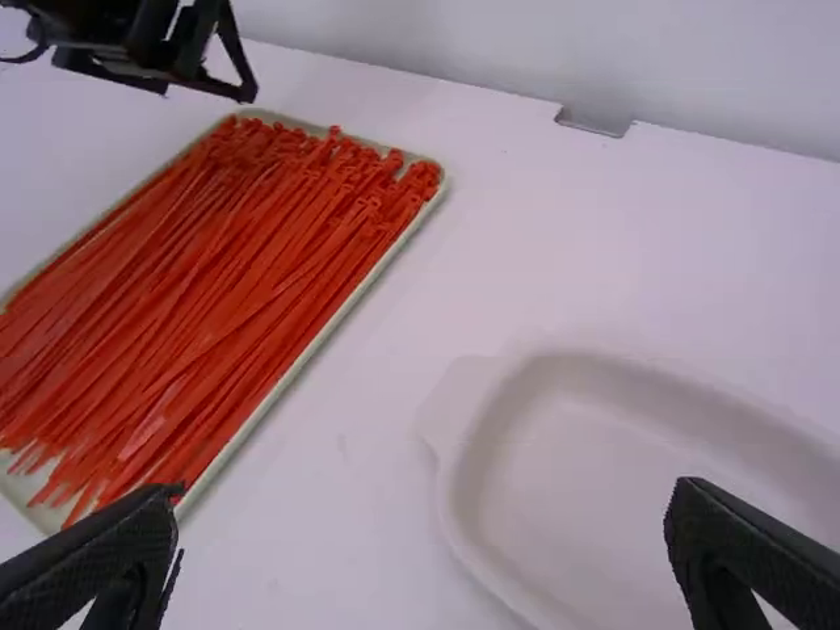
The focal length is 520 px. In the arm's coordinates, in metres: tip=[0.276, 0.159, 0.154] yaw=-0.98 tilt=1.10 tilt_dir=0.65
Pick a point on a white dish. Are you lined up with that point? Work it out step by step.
White dish: at (630, 460)
Going straight down, the gripper lands: below the image
Gap right in the image ≈ 0.090 m
Gap up in the image ≈ 0.080 m
Image right, in the arm's axes = (cos(yaw), sin(yaw)) = (cos(-0.98), sin(-0.98)) = (0.557, -0.830)
Image up, in the arm's axes = (-sin(yaw), cos(yaw)) = (0.830, 0.557)
Move = gap right × image right + gap up × image up = 0.090 × (0.557, -0.830) + 0.080 × (0.830, 0.557) = (0.117, -0.030) m
New position = tip + move = (0.276, 0.159) + (0.117, -0.030) = (0.393, 0.129) m
Distance to move = √(0.117² + (-0.030)²) = 0.121 m
Lined up (within 0.02 m)? 0.121 ≥ 0.02, so no
